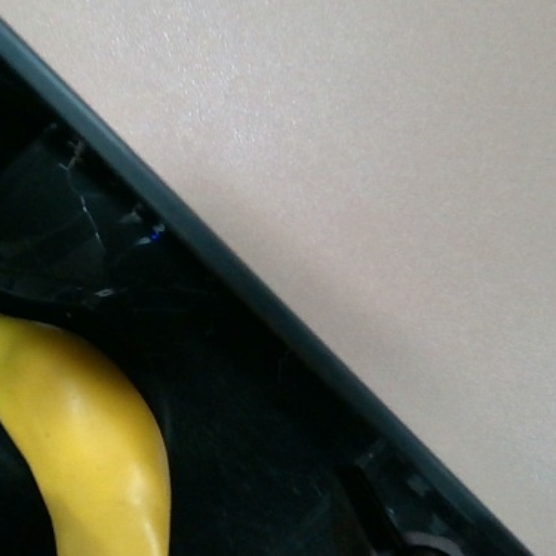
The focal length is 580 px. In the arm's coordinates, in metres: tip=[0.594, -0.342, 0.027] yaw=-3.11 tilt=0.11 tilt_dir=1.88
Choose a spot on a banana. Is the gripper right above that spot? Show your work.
Banana: at (74, 458)
Spot straight below the gripper: (162, 462)
Error right in the picture ≈ -0.025 m
Error up in the picture ≈ 0.007 m
Picture right, in the arm's axes = (cos(yaw), sin(yaw)) = (cos(-3.11), sin(-3.11)) = (-1.000, -0.032)
Picture up, in the arm's axes = (-sin(yaw), cos(yaw)) = (0.032, -1.000)
Move = error right × picture right + error up × picture up = -0.025 × (-1.000, -0.032) + 0.007 × (0.032, -1.000) = (0.025, -0.006) m
Goal = tip + move = (0.594, -0.342) + (0.025, -0.006) = (0.619, -0.348) m
Distance to move = √(0.025² + (-0.006)²) = 0.026 m
Lined up (within 0.02 m)? 0.026 ≥ 0.02, so no
